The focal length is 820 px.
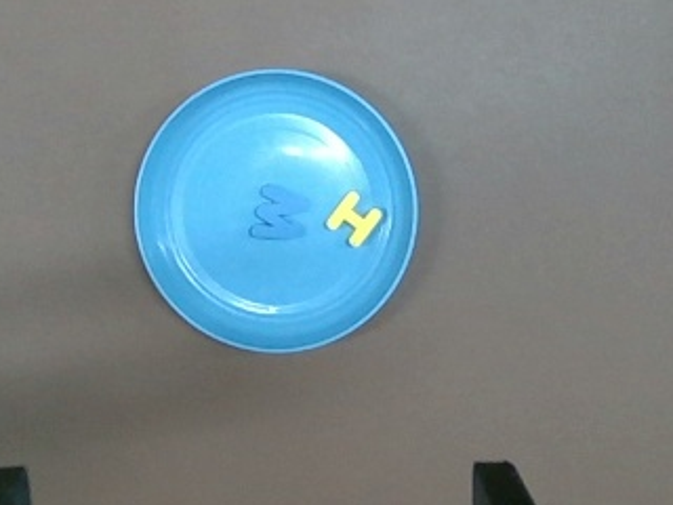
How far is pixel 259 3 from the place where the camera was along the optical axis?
1.866 ft

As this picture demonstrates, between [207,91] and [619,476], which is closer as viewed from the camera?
[207,91]

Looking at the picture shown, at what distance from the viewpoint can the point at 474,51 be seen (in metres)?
0.572

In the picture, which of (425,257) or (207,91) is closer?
(207,91)

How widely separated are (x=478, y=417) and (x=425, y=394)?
0.042 meters

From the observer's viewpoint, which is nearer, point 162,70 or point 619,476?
point 162,70

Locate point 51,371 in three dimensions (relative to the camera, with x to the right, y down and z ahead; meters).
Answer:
(-0.212, 0.088, 0.606)

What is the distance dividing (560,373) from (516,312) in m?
0.055

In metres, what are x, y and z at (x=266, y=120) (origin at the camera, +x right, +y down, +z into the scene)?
(-0.050, -0.094, 0.572)

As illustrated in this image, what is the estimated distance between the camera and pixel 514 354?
60.1 centimetres

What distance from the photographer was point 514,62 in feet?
1.880

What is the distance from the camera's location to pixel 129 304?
599 mm

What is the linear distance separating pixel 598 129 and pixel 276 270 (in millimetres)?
250

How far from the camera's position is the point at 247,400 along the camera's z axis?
23.94 inches

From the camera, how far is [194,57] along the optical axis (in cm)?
57.4

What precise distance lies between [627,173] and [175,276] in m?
0.330

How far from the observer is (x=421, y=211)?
0.587 meters

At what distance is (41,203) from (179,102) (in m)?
0.127

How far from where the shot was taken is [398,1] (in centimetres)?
56.8

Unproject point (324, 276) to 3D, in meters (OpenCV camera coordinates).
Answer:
(-0.009, 0.016, 0.587)

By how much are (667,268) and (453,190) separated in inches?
6.43
